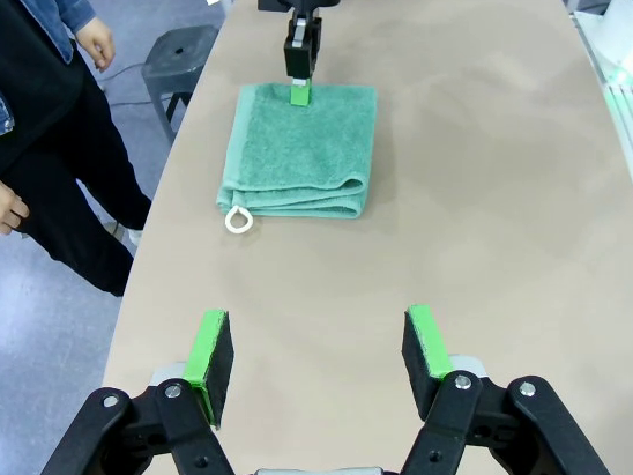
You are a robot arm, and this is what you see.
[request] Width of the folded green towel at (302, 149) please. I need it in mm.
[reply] 169 mm
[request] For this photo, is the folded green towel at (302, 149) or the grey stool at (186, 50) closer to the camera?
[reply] The folded green towel
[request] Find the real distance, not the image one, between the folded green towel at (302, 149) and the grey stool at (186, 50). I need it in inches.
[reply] 44.1 in
